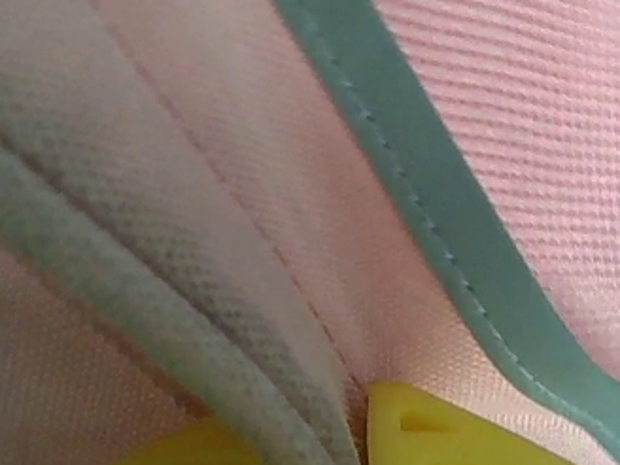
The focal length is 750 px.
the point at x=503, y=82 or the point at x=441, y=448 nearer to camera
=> point at x=441, y=448
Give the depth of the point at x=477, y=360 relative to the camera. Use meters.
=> 0.104
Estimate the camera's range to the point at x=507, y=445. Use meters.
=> 0.077
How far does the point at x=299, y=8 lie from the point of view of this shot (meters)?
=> 0.085
